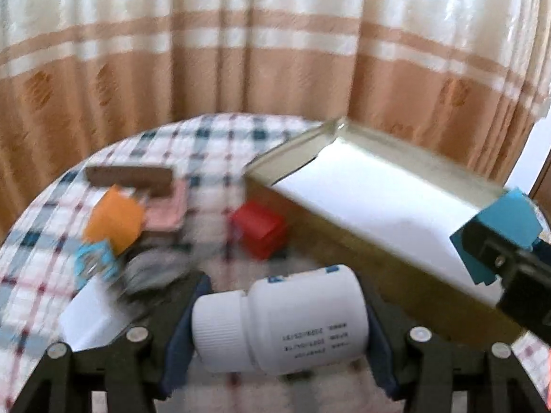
Which direction, as seen by the camera, would carry the orange block at (116,219) away from the white bottle at (298,322) rather than toward it: right or left? Left.
To put the orange block at (116,219) at the image centre by sliding the object itself, should it move right or left? Right.
Comparing closeness to the camera, which of these claims is accurate: the white bottle at (298,322) is nearer or the orange block at (116,219) is nearer? The white bottle is nearer.
Dragging both straight at the camera, does the red block at (261,228) reach it after the white bottle at (298,322)? Yes.
